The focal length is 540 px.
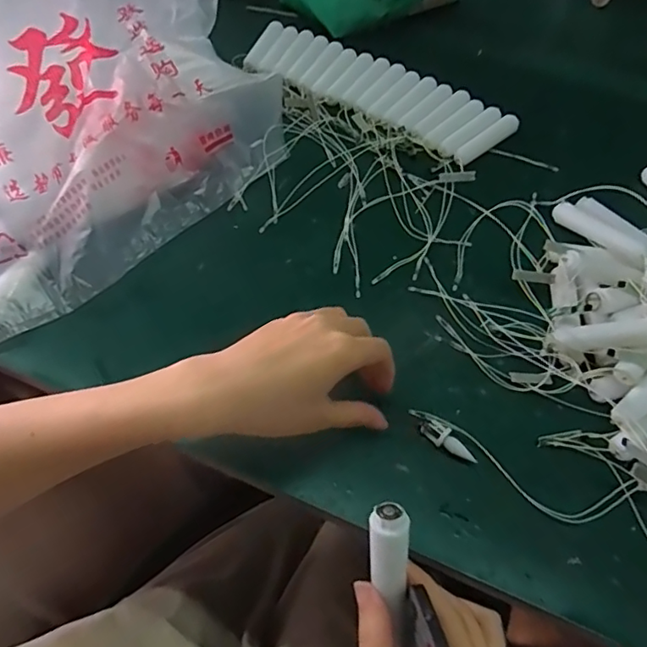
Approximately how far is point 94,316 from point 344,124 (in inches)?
12.22

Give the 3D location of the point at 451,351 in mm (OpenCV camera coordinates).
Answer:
(97, 21, 408)

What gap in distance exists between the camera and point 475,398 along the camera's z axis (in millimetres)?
389

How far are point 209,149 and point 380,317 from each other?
0.697 ft

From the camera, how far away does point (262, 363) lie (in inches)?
12.02

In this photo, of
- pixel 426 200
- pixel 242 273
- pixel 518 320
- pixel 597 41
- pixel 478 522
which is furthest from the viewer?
pixel 597 41

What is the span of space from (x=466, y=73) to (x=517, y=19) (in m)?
0.206

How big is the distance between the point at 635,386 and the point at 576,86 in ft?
1.371

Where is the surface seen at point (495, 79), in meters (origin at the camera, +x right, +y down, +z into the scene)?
(0.192, -0.272, 0.599)

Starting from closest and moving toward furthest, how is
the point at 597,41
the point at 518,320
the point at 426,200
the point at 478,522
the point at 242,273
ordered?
the point at 478,522
the point at 518,320
the point at 242,273
the point at 426,200
the point at 597,41

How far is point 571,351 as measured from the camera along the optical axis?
38.3 centimetres

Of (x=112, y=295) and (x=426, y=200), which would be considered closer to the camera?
(x=112, y=295)

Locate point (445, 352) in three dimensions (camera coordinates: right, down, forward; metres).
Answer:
(0.092, 0.022, 0.408)

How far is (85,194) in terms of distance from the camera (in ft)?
1.377

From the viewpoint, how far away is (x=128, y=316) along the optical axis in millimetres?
428

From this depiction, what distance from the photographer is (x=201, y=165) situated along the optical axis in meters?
0.473

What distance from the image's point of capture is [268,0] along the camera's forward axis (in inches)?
27.51

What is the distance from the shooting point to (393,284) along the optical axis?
17.54 inches

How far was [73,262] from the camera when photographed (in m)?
0.420

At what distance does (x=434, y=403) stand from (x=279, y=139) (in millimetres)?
299

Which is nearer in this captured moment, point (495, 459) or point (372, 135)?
point (495, 459)

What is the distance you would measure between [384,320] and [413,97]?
27.9cm

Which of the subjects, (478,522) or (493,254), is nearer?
(478,522)
